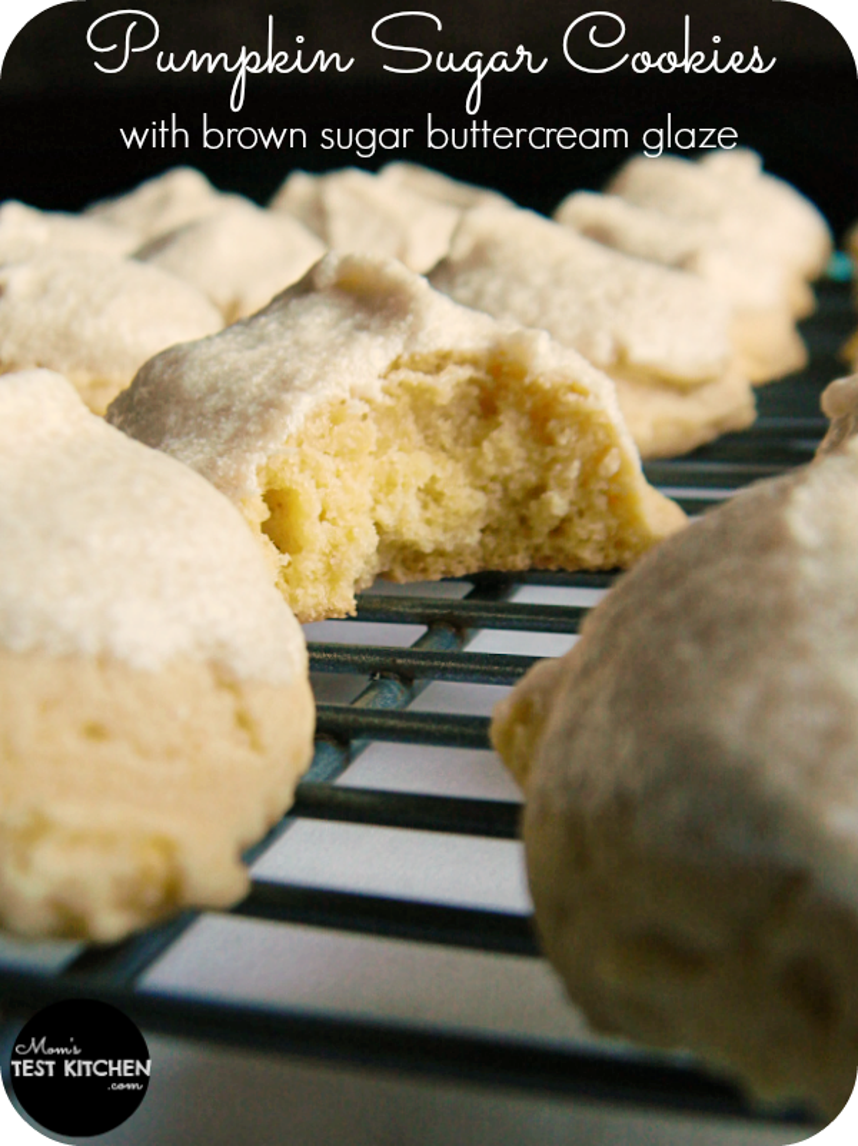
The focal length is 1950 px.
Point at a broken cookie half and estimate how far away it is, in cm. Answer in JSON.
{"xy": [401, 438], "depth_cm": 20.4}
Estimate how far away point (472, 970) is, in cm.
13.5
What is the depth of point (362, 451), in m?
0.197
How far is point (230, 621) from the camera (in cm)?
14.4
